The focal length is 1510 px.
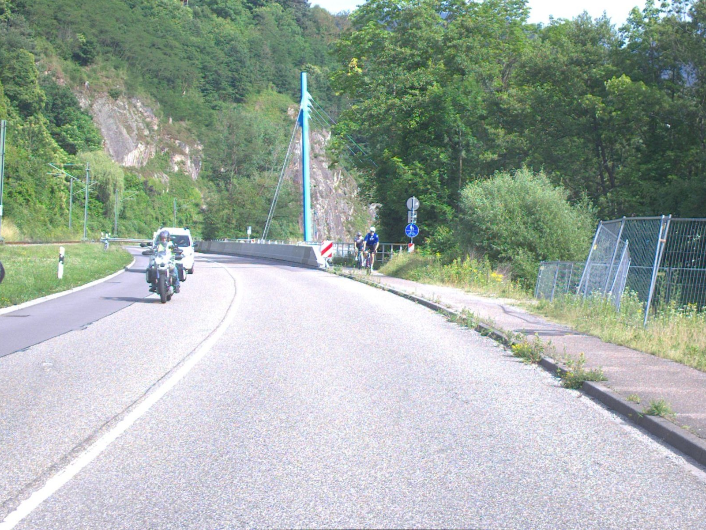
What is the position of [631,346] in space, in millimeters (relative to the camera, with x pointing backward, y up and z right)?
(-20193, -1082, 3726)

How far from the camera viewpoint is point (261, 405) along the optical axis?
13.9m

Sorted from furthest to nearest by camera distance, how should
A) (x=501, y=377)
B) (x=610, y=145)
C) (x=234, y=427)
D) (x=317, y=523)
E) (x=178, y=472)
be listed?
(x=610, y=145) → (x=501, y=377) → (x=234, y=427) → (x=178, y=472) → (x=317, y=523)

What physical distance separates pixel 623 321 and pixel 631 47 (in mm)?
40947

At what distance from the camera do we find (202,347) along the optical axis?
20.6 meters

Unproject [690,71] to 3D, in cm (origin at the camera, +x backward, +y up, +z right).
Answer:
(-6580, 839, 1474)

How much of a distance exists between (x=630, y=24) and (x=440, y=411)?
57174 mm

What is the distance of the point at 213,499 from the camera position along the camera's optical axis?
8871 millimetres

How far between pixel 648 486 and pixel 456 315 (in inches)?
781

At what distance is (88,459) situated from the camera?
1035cm

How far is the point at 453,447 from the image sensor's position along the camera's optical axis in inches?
436

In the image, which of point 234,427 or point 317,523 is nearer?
point 317,523

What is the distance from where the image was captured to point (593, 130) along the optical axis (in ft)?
215

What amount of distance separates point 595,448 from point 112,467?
350 cm

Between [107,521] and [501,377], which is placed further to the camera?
[501,377]

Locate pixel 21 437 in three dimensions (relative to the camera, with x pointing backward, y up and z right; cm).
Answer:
(-1151, -130, -251)

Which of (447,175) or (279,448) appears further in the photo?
(447,175)

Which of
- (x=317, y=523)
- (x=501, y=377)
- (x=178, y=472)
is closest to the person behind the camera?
(x=317, y=523)

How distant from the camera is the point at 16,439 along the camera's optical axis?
1139 cm

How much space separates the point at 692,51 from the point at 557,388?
45.6 metres

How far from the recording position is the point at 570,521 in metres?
8.24

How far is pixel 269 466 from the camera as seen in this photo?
1017 centimetres

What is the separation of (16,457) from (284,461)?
1845 mm
